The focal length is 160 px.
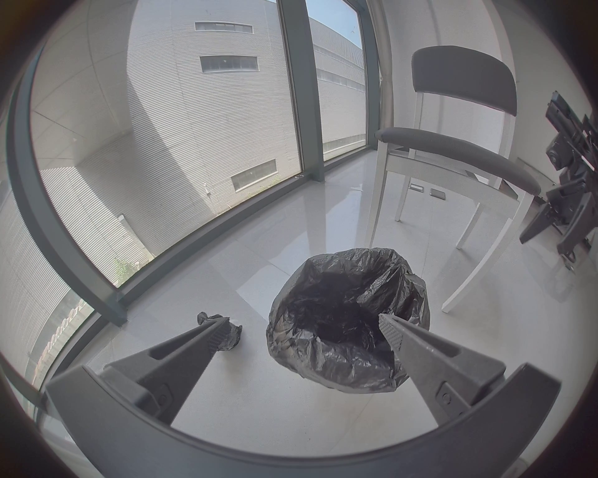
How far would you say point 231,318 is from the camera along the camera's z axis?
448 mm

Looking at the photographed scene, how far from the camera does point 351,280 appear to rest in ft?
0.925

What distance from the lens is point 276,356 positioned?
20.2 cm

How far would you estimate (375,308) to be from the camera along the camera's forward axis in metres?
0.263

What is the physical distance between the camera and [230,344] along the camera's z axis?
339 mm

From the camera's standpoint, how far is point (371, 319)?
263 millimetres

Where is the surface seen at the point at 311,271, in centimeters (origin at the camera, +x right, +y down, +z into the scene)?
(2.2, 5.1, 26.4)

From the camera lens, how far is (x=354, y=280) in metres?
0.282

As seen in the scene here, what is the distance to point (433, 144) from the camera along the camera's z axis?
22.2cm

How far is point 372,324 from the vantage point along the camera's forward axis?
0.262 metres
